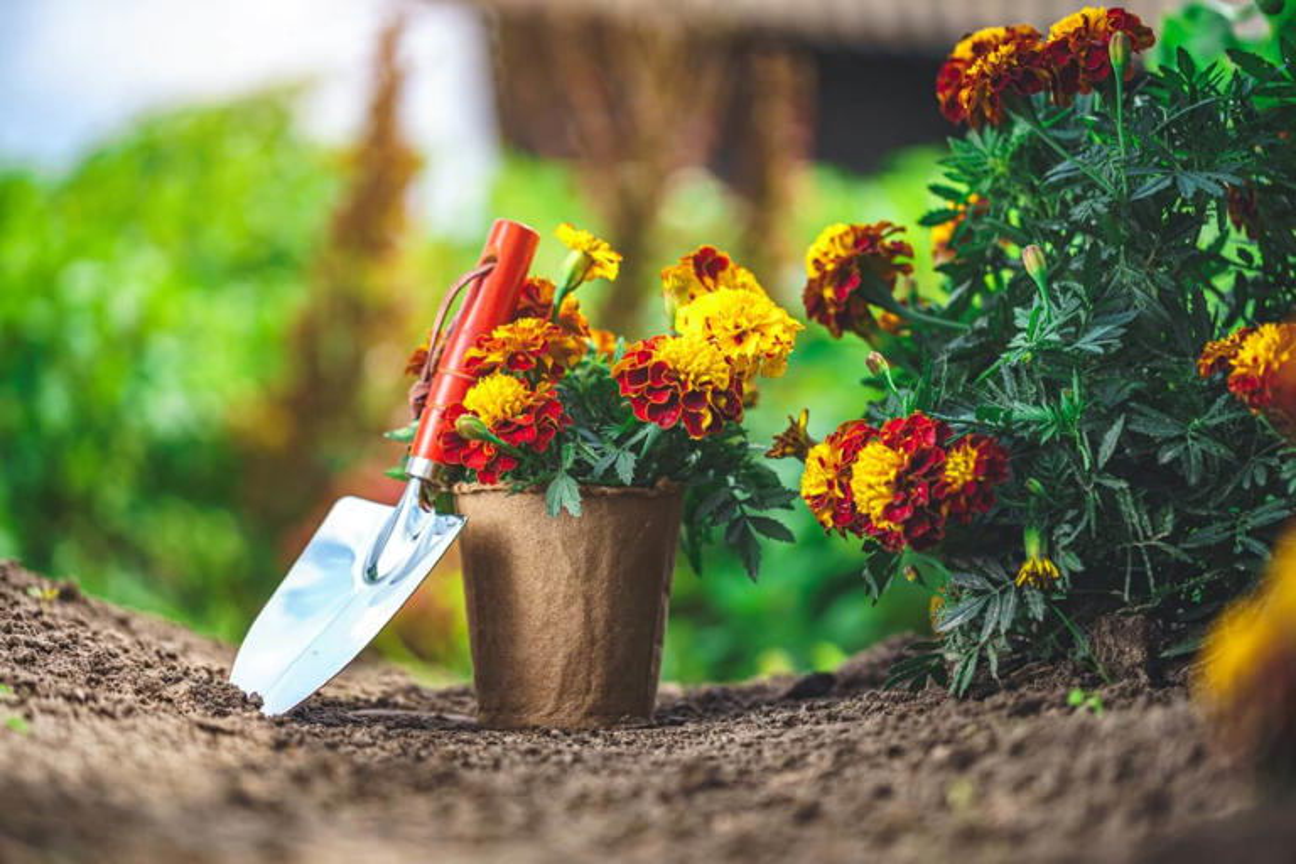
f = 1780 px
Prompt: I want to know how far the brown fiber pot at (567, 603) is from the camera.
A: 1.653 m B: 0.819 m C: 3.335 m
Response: B

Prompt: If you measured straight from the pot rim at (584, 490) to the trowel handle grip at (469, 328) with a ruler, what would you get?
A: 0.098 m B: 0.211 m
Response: A

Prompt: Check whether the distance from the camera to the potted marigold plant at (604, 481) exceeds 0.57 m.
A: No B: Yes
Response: B

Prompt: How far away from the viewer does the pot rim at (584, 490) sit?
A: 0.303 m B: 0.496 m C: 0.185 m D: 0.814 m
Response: D

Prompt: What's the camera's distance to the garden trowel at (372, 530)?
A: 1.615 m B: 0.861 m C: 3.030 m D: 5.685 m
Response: B

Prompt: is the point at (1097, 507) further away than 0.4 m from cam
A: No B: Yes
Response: B

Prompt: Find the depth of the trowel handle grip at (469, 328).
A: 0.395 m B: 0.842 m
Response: B

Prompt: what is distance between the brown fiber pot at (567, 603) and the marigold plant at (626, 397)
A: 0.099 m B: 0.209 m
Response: A

